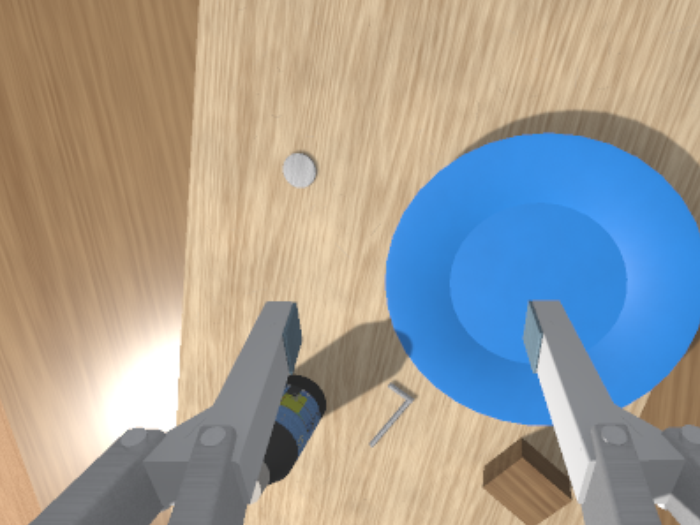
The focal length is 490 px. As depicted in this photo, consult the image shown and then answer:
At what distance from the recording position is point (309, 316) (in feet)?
1.261

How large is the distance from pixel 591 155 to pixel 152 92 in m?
0.298

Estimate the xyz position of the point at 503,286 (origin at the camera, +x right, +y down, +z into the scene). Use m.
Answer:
(0.105, 0.016, 0.327)

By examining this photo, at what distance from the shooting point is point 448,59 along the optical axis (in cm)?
29.8

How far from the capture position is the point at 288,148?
348mm

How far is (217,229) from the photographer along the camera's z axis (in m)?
0.385

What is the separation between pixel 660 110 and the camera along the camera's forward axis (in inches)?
10.63

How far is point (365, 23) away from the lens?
307mm

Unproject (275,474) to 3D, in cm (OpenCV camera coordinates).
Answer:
(-4.8, 14.2, 33.7)

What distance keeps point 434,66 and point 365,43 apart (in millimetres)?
46

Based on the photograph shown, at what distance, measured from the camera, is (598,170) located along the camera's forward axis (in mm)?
279

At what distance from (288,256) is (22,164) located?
22.4 cm

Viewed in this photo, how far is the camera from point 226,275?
395 mm
